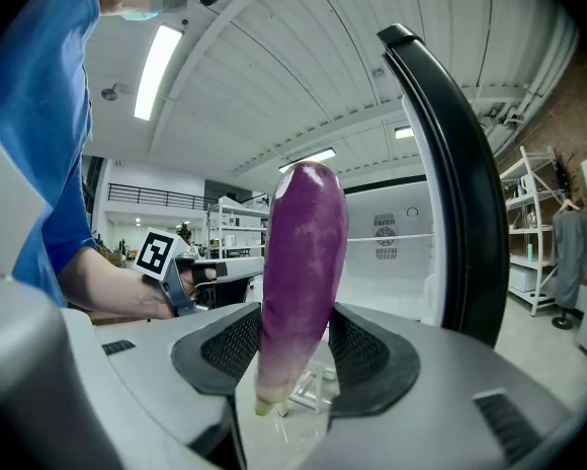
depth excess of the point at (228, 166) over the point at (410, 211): 2.80 m
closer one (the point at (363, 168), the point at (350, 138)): The point at (350, 138)
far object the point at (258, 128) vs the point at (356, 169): The point at (356, 169)
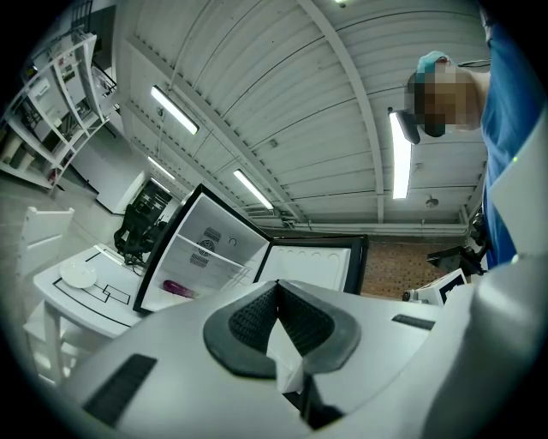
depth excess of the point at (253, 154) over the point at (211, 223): 1.77 m
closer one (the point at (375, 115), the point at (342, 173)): The point at (375, 115)
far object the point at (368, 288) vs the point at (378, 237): The point at (378, 237)
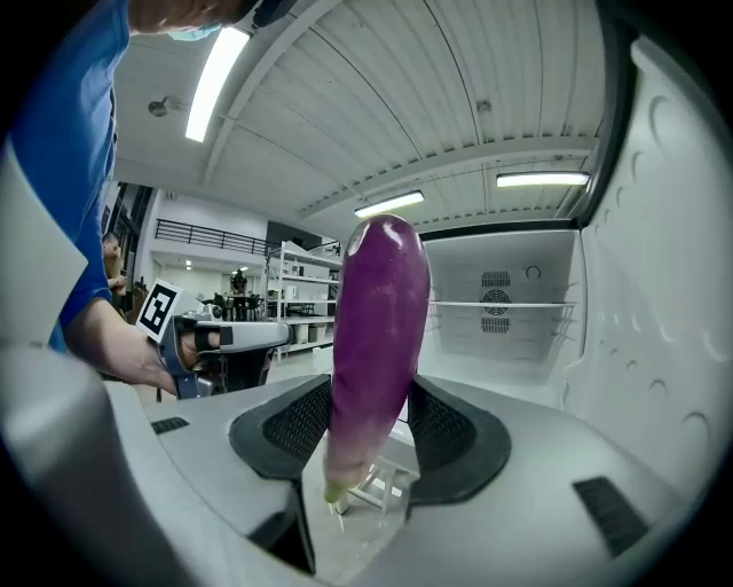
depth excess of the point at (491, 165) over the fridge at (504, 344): 1.32 m
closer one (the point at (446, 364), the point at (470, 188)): The point at (446, 364)
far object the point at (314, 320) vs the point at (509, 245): The point at (314, 320)
